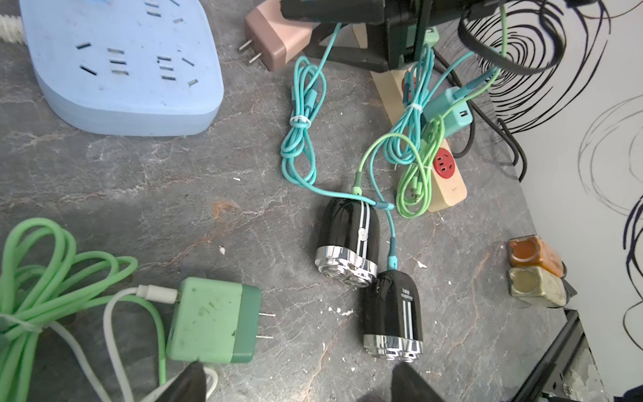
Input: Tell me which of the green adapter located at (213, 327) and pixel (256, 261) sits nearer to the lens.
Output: The green adapter located at (213, 327) is closer to the camera.
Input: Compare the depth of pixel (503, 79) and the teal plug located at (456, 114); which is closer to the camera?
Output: That's the teal plug located at (456, 114).
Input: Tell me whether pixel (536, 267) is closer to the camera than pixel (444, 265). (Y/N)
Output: N
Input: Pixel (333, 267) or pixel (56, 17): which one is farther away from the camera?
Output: Pixel (333, 267), by depth.
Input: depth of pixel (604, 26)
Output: 54.8 cm.
